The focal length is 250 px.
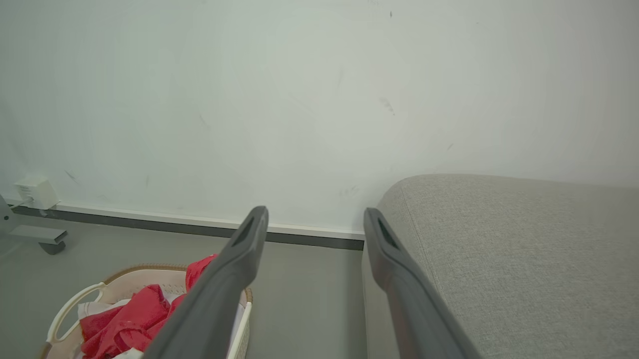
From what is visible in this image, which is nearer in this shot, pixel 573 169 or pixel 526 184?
pixel 526 184

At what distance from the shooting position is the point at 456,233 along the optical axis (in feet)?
1.009

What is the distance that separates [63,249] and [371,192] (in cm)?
93.0

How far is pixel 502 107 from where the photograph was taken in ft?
1.647

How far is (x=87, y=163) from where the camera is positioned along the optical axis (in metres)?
0.690

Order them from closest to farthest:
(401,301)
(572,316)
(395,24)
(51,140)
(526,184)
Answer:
(401,301) → (572,316) → (526,184) → (395,24) → (51,140)

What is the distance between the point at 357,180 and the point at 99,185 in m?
0.778

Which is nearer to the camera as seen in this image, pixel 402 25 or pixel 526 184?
pixel 526 184

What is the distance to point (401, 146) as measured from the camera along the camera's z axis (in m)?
0.573

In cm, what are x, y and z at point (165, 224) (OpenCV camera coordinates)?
(-48.8, 8.5, 77.6)

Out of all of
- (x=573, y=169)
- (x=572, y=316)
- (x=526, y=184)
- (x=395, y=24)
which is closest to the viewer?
(x=572, y=316)

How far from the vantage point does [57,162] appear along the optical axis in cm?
70.0

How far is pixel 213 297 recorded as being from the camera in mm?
69

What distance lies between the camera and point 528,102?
49.0 cm

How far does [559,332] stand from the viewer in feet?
0.618

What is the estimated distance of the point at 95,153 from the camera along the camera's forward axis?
0.669 metres

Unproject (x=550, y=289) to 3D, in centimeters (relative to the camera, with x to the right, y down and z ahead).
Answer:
(22.3, 8.8, 22.0)

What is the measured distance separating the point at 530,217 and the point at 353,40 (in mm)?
425

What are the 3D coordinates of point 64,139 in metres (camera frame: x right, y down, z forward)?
(-0.712, -0.165, 0.654)

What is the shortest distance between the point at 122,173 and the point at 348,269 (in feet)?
2.328

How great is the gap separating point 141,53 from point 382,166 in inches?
23.79

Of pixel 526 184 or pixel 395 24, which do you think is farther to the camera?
pixel 395 24

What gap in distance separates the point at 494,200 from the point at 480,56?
0.306 metres
